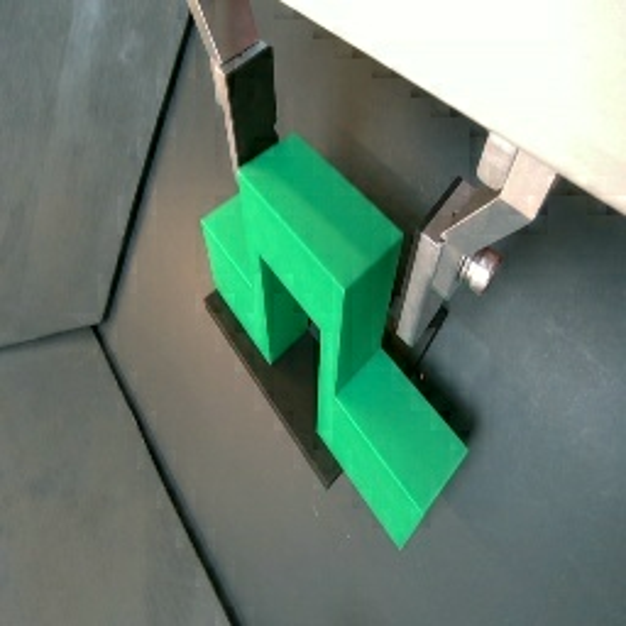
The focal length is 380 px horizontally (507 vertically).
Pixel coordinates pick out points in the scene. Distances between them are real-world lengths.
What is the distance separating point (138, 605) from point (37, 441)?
157mm

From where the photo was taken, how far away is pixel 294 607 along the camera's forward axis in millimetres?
257

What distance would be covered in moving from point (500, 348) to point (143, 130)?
0.306 meters

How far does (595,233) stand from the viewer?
0.524 ft

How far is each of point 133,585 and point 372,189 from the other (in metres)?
0.286

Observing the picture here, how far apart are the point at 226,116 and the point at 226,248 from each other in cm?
6.8

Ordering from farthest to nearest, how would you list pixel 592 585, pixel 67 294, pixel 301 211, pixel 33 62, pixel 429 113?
1. pixel 67 294
2. pixel 33 62
3. pixel 429 113
4. pixel 592 585
5. pixel 301 211

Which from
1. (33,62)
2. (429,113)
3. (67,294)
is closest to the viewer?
(429,113)

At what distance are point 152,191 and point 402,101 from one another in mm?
235

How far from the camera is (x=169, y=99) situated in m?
0.329

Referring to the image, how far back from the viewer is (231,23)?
0.134m

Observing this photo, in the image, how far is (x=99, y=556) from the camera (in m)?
0.307

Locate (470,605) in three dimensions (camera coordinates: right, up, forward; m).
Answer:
(0.083, -0.111, 0.191)

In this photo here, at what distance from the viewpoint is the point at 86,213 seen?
35.1 cm

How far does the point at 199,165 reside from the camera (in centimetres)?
30.7

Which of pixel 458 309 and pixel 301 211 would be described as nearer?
pixel 301 211

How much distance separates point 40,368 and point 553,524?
44.2 cm

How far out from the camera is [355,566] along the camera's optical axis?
0.229 m

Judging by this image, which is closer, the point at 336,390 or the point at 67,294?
the point at 336,390

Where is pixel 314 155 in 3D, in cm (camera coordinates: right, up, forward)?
(0.3, 4.8, 15.6)

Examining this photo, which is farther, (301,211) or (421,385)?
(421,385)

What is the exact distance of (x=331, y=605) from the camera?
239 mm

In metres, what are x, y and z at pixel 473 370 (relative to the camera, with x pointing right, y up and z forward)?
(0.083, -0.022, 0.189)
